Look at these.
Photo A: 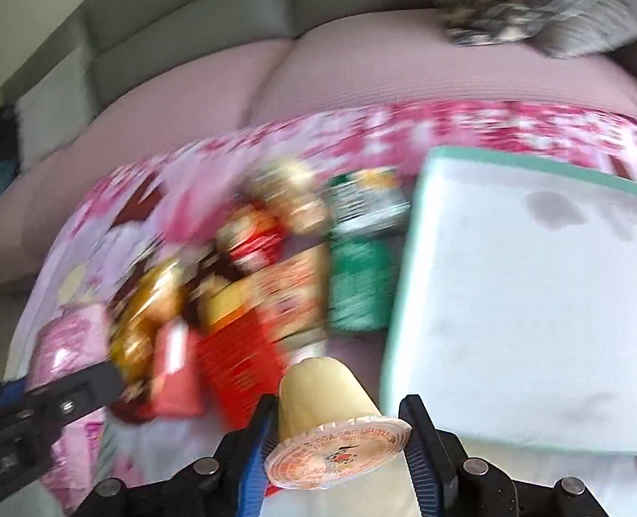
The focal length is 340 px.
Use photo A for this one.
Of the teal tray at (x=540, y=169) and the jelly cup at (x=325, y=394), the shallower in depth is the jelly cup.
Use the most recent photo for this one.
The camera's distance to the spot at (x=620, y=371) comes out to 151 mm.
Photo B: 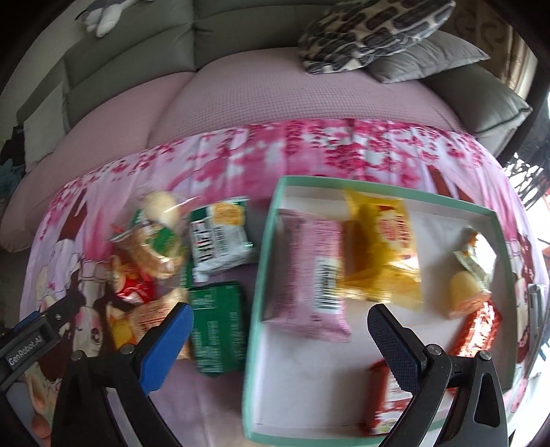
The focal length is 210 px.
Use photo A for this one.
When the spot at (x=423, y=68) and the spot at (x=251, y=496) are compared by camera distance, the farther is the spot at (x=423, y=68).
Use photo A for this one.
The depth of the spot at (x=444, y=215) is 265 mm.
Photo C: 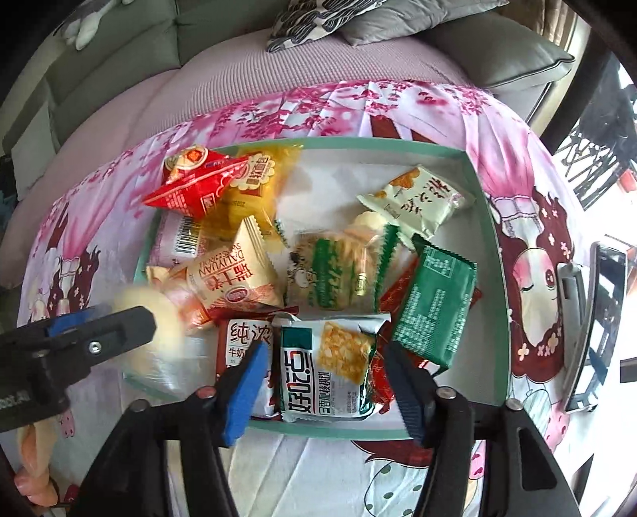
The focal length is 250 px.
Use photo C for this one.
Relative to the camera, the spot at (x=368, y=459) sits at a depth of 126 mm.
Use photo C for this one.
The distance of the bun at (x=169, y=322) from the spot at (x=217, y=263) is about 50 mm.
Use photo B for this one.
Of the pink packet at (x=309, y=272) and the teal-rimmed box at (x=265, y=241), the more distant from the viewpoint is the teal-rimmed box.
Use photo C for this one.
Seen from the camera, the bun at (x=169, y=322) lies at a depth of 132 mm.
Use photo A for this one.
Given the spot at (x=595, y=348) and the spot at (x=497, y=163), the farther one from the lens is the spot at (x=497, y=163).
